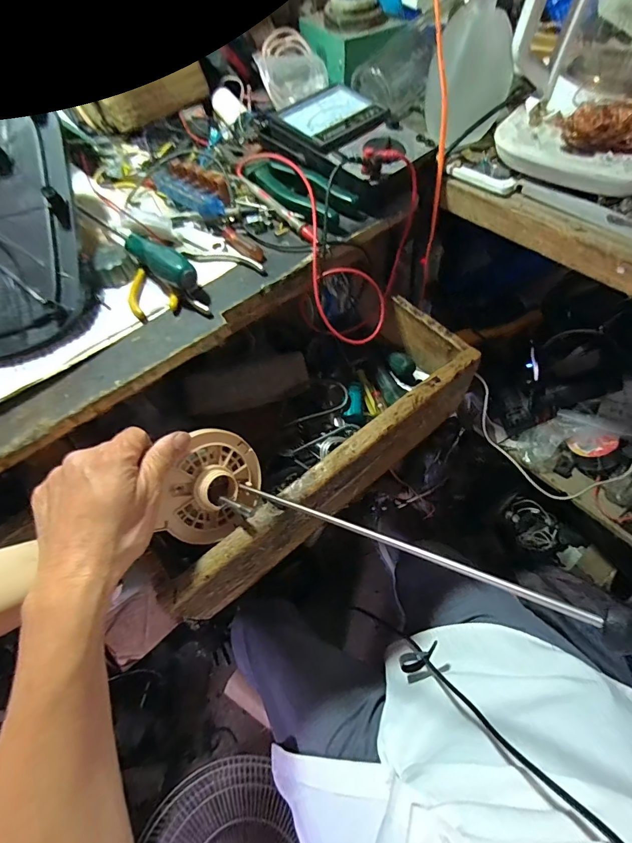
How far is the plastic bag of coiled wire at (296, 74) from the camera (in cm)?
53.0
